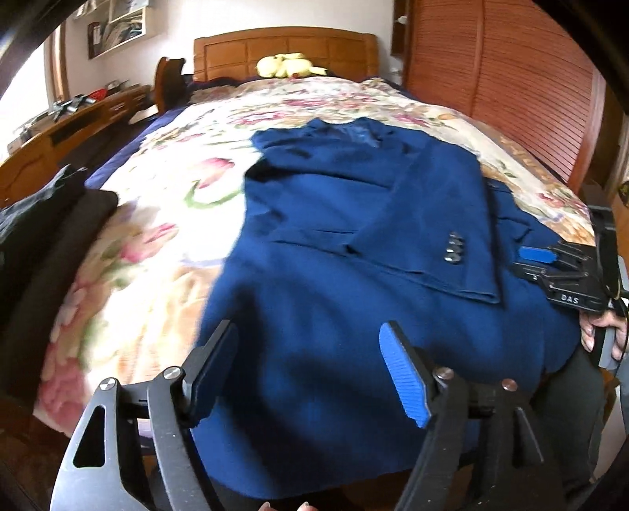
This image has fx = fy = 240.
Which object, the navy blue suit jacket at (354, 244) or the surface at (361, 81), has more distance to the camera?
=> the surface at (361, 81)
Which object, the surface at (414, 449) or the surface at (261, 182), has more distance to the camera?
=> the surface at (261, 182)
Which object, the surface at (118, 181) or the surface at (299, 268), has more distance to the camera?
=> the surface at (118, 181)
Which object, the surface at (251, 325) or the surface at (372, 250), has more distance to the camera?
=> the surface at (372, 250)
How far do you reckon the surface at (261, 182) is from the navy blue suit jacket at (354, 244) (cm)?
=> 16.5 centimetres
